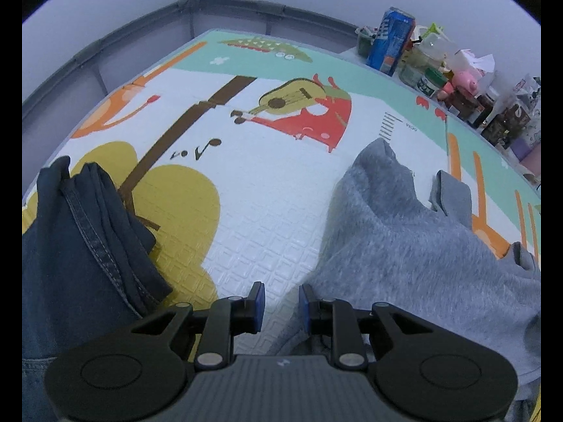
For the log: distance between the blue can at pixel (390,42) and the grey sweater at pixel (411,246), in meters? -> It comes to 0.414 m.
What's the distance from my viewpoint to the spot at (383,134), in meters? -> The depth is 0.320 m.
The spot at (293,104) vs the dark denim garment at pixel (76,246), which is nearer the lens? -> The dark denim garment at pixel (76,246) sits closer.
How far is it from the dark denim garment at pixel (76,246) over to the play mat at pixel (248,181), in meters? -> Best guess: 0.174 m.
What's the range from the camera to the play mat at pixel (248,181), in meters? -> Its depth is about 0.245 m.
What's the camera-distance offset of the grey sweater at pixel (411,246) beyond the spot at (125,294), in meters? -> Roughly 0.064 m farther from the camera.
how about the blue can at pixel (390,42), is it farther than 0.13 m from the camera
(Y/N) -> Y
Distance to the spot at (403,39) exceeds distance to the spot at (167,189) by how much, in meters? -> Estimated 0.080 m.
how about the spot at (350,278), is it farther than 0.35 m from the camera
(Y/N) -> N
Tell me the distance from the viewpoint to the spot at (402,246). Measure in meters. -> Looks like 0.190 m.
